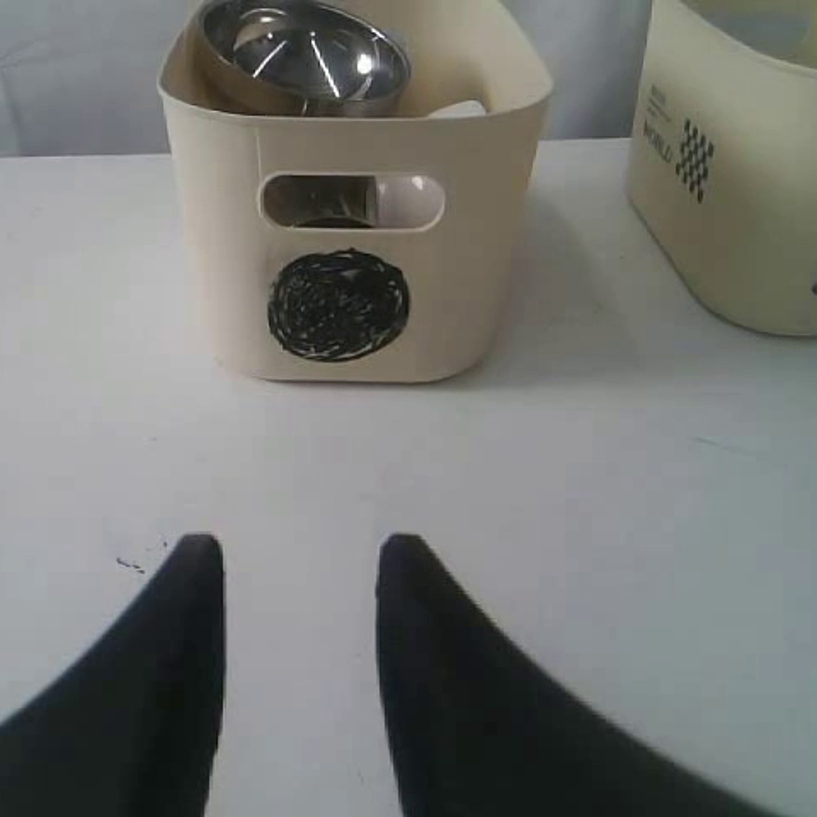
- How far is the shiny steel bowl at pixel (283, 58) beyond where the jaws currently end, along the gripper axis?
Options: 41.0 centimetres | 11.5 centimetres | 21.7 centimetres | 6.1 centimetres
- 41.0 centimetres
- For alignment with the circle-marked bin at pixel (392, 305), would you move the gripper left or right?
Options: left | right
- right
- To get my fingers lined up with the shiny steel bowl at pixel (283, 58), which way and how far do I move sideways?
- left by 0.5 centimetres
- In the tool frame, what's the up-or-down component of the offset to the shiny steel bowl at pixel (283, 58) from the tool axis?
Options: up by 7.0 centimetres | down by 7.0 centimetres
- up by 7.0 centimetres
